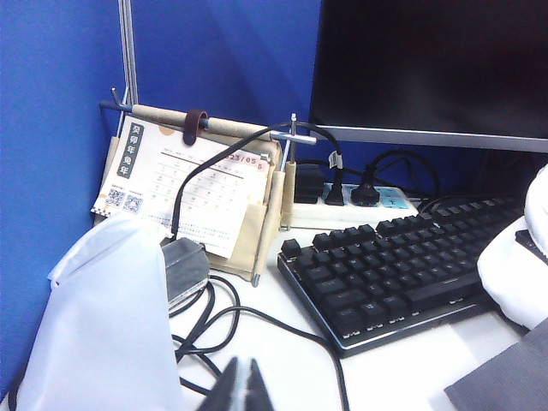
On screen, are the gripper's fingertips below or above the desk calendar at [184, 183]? below
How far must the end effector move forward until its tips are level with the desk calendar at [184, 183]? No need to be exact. roughly 29 cm
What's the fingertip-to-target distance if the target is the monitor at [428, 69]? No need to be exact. roughly 40 cm
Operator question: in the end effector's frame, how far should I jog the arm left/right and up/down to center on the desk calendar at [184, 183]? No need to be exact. left: 9 cm and down: 9 cm
